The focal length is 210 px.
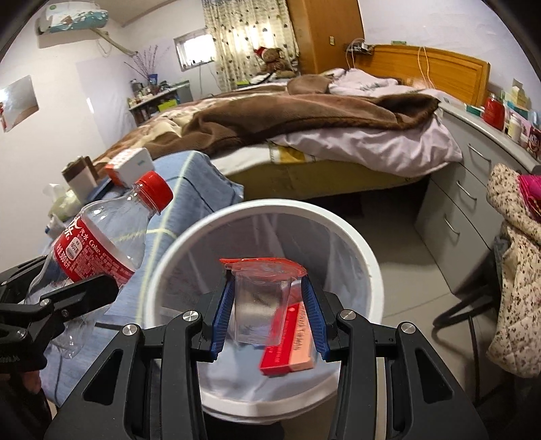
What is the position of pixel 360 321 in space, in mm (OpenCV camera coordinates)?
(38, 38, 71)

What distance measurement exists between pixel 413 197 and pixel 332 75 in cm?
106.8

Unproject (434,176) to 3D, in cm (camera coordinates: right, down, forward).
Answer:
(62.5, -18.0, 56.4)

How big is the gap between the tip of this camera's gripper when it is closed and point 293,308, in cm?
16.1

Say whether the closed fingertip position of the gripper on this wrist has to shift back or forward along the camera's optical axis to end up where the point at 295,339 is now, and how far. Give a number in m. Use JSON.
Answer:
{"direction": "forward", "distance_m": 0.078}

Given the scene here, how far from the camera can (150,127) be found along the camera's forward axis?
0.84 meters

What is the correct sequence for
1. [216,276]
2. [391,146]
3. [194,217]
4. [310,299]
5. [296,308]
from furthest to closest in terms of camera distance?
[391,146]
[194,217]
[216,276]
[296,308]
[310,299]

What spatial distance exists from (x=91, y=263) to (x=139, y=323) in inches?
5.04

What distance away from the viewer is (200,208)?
0.40 meters

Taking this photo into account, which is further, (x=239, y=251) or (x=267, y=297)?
(x=239, y=251)

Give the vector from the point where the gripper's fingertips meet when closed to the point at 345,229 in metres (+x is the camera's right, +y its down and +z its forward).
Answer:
(0.084, -0.031, 0.082)

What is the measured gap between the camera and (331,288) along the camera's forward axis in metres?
0.26

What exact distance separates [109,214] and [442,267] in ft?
3.11

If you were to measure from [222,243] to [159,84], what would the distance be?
8.692 feet

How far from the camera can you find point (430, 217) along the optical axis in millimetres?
641

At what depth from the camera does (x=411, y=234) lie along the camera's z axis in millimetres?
762

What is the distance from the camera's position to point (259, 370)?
0.19m

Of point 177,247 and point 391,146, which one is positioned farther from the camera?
point 391,146

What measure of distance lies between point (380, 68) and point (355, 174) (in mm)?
1267

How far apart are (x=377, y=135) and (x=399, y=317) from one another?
1.952 ft

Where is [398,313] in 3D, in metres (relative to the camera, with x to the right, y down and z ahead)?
(0.453, 0.301, 0.557)

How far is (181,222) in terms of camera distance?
1.051 ft

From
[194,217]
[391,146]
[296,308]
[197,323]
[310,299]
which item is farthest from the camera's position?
[391,146]

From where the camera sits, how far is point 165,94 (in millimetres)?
1972

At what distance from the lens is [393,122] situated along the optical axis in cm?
52.2

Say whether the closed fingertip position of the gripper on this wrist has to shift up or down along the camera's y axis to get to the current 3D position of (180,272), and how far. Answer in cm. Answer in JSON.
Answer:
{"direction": "down", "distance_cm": 2.3}

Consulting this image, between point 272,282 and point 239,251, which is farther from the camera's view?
point 239,251
